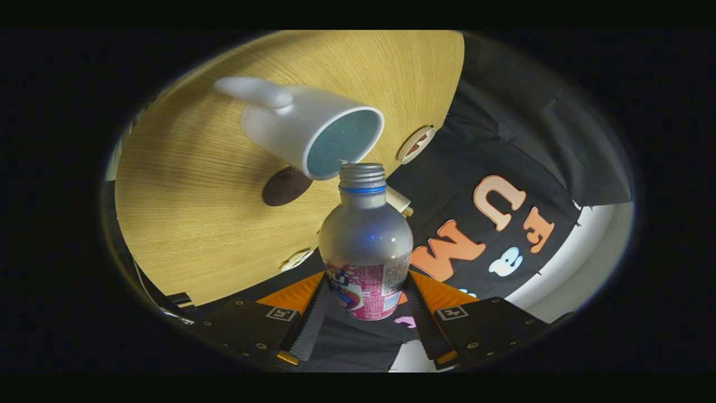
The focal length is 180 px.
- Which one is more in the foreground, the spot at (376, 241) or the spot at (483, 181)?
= spot at (376, 241)
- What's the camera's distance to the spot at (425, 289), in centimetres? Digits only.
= 10.5
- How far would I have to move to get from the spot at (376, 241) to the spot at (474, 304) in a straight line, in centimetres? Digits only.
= 7.4
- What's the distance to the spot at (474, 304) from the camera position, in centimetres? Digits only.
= 6.9
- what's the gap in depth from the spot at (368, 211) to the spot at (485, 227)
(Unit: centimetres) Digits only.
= 61.1
